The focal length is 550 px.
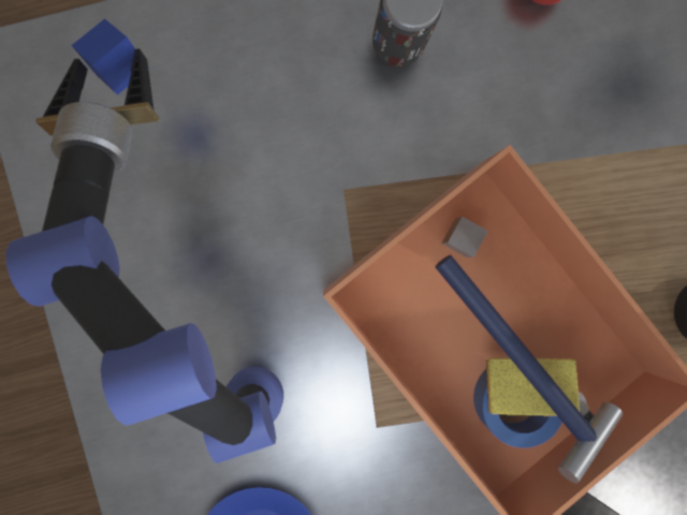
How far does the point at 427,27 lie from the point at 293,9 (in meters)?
0.222

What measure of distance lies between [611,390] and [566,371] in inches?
5.94

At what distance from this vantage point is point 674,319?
2.651 ft

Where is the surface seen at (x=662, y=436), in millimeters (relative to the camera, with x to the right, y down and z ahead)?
(475, 266, 812)

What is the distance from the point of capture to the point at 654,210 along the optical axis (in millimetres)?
811

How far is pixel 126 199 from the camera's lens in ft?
2.567

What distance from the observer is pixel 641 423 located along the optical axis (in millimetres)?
715

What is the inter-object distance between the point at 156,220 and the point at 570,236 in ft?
1.861

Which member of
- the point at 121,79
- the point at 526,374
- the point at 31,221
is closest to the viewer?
the point at 121,79

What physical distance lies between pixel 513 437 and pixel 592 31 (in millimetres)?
600

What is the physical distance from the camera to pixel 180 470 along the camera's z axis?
0.785 m

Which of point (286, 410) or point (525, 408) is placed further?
point (286, 410)

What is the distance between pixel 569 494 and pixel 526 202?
1.253 feet

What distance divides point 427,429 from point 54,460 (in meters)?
1.325

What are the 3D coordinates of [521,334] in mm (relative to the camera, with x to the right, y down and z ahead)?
(261, 113, 801)

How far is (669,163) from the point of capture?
2.665 feet

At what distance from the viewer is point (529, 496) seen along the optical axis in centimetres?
74.5

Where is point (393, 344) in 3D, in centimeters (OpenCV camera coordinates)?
(7.3, 12.7, 79.4)

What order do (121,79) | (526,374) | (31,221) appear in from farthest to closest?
(31,221)
(526,374)
(121,79)

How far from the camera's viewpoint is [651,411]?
0.721m

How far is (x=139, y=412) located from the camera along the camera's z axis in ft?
1.375

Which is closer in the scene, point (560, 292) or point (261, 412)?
point (261, 412)

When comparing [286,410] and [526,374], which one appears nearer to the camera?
[526,374]
